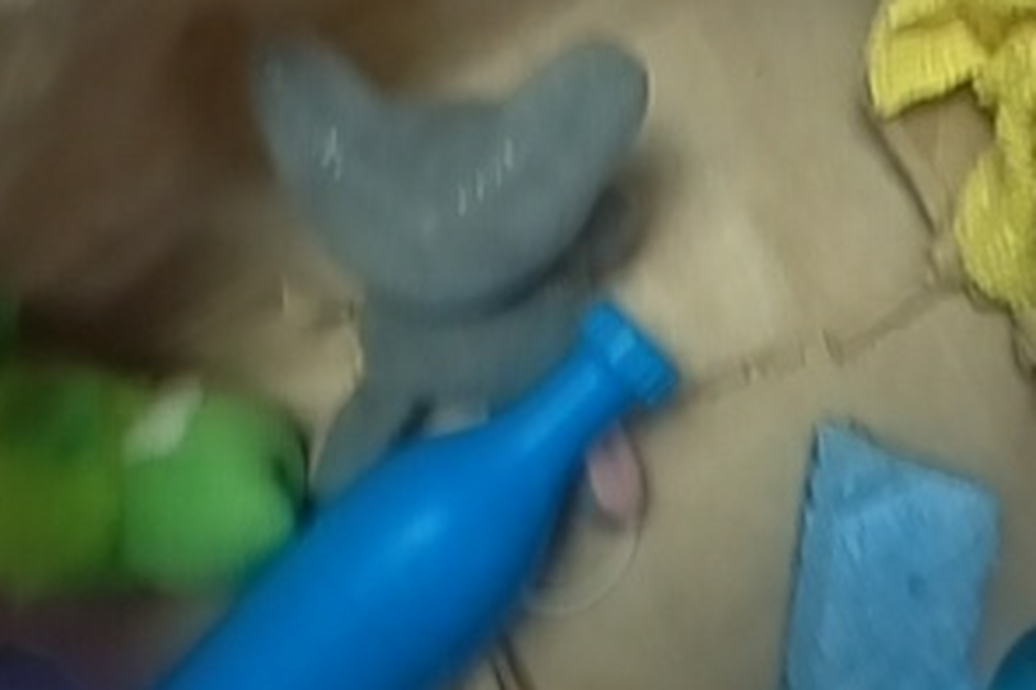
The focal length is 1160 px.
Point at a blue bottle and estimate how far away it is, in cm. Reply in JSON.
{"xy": [404, 579], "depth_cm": 17.4}
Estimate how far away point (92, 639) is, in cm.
20.8
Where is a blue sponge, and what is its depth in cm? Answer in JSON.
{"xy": [901, 537], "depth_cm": 18.0}
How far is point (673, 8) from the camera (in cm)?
21.3
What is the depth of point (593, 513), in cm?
20.4
